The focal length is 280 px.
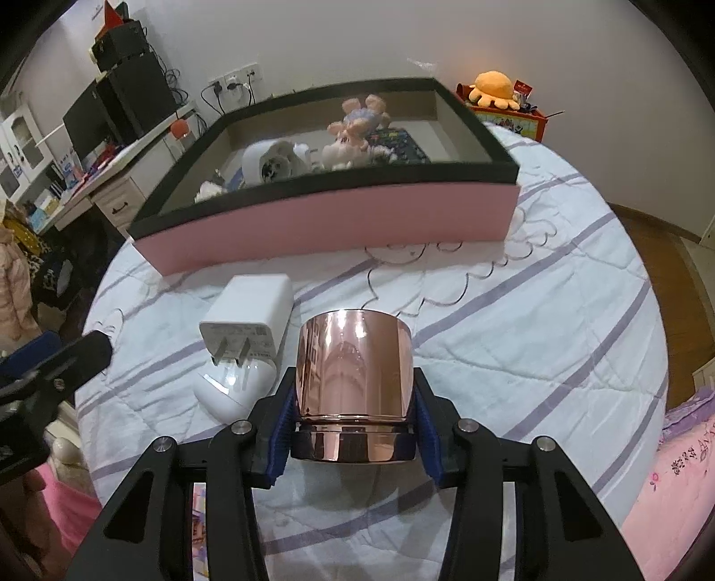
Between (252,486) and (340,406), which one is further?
(340,406)

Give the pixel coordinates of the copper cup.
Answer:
[355, 375]

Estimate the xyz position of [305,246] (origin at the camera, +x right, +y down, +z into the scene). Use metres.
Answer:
(-0.031, -0.040, 0.180)

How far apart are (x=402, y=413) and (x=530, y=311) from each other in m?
0.103

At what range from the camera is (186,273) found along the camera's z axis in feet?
0.647

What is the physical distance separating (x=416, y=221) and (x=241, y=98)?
1.229 metres

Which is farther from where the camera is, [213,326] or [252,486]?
[213,326]

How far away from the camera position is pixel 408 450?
8.4 centimetres

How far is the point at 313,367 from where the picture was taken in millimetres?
95

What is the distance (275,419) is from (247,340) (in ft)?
0.178

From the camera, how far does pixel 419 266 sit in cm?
16.4

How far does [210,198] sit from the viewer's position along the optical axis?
0.147 metres

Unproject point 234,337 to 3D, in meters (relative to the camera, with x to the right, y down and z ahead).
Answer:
(-0.057, 0.015, 0.125)

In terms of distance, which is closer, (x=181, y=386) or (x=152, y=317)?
(x=181, y=386)

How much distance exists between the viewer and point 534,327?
129 mm

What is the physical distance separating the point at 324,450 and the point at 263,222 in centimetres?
13.7

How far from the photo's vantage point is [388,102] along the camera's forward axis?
27.2 centimetres

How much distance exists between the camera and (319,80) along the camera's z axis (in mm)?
827
